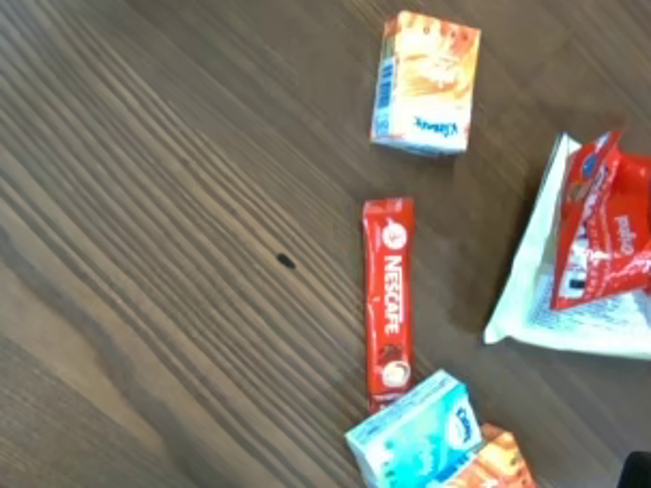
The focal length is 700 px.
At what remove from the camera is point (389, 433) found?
40.1cm

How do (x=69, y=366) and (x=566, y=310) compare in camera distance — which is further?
(x=566, y=310)

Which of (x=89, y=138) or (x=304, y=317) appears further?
(x=304, y=317)

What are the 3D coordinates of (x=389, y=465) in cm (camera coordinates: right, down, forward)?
(3.6, 12.5, 40.0)

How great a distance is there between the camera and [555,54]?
0.471m

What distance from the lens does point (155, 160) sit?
376 millimetres

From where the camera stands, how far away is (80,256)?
36.3 centimetres

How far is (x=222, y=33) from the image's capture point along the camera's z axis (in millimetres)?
387

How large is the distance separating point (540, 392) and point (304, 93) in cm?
25.2

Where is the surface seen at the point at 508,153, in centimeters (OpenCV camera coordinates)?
(11.6, -5.8, 46.0)

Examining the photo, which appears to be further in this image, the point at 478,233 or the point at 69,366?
the point at 478,233

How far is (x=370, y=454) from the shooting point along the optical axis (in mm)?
396

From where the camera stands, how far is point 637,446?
51.1 centimetres

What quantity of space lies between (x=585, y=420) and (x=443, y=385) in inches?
5.43

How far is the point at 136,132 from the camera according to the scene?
0.371m

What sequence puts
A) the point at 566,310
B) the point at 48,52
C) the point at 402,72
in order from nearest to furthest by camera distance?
the point at 48,52
the point at 402,72
the point at 566,310

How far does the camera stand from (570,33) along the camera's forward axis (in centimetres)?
47.5

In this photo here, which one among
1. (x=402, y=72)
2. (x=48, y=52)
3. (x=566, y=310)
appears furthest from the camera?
(x=566, y=310)

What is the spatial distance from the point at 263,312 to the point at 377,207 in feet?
0.300

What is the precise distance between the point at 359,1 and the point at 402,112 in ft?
0.248

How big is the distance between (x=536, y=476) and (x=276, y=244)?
242 millimetres

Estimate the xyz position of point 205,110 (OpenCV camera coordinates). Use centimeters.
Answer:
(-6.8, -7.4, 38.5)

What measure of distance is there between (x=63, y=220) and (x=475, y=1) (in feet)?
0.936
